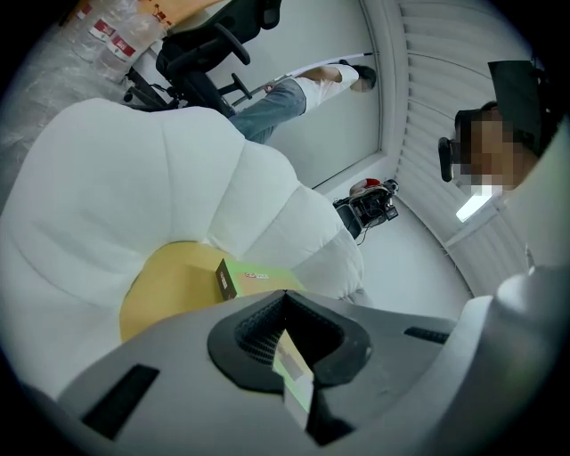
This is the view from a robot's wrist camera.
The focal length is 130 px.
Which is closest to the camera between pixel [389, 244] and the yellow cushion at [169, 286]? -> yellow cushion at [169, 286]
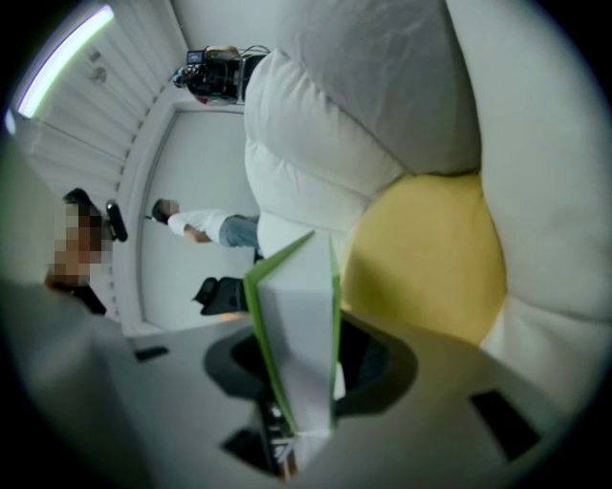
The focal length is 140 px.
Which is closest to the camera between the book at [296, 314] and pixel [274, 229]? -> book at [296, 314]
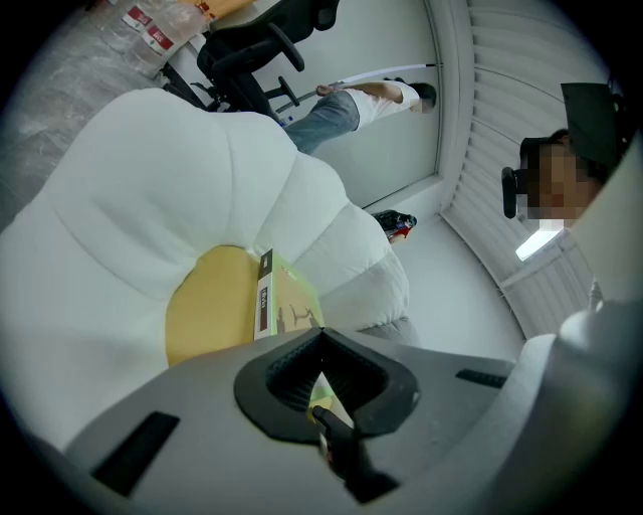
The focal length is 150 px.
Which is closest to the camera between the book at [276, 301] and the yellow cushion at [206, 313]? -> yellow cushion
